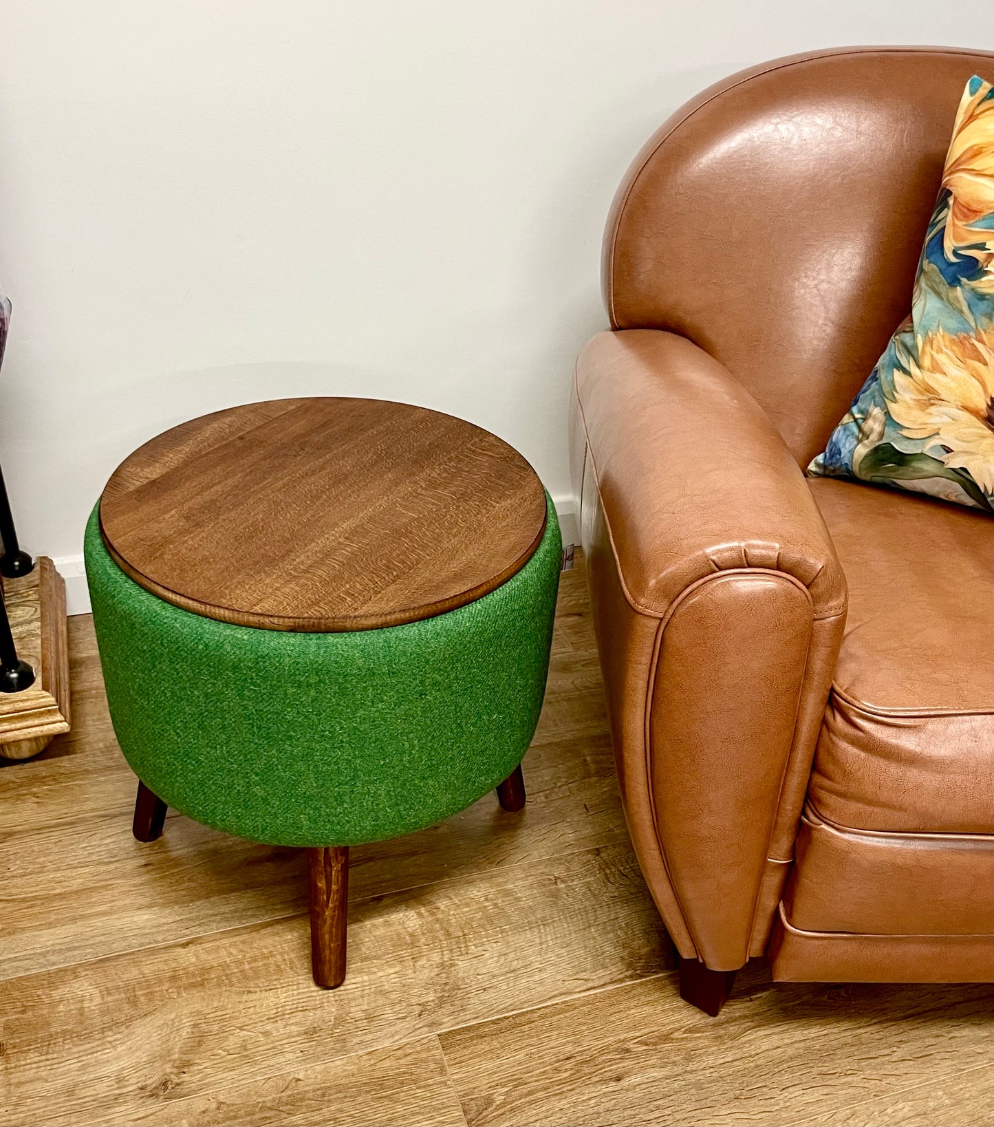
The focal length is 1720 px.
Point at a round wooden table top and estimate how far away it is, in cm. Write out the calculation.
Location: (324, 513)
Opposite edges: (100, 517), (543, 510)
Size in pixels = √((543 − 100)² + (517 − 510)²) = 443 px
True size ≈ 40.7 cm
Distance = focal length × true size ÷ size in pixels = 1720 × 40.7 ÷ 443 = 158.0 cm
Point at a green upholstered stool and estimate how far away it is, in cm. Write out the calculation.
Location: (325, 625)
Opposite edges: (316, 980), (370, 404)
Size in pixels = √((370 − 316)² + (980 − 404)²) = 579 px
True size ≈ 51.3 cm
Distance = focal length × true size ÷ size in pixels = 1720 × 51.3 ÷ 579 = 152.4 cm
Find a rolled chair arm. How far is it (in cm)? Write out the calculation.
Location: (704, 627)
Opposite edges: (667, 334), (739, 964)
Size in pixels = √((739 − 667)² + (964 − 334)²) = 634 px
True size ≈ 53.6 cm
Distance = focal length × true size ÷ size in pixels = 1720 × 53.6 ÷ 634 = 145.4 cm
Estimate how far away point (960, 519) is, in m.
1.684
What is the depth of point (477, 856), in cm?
178.6
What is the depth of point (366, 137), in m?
1.957
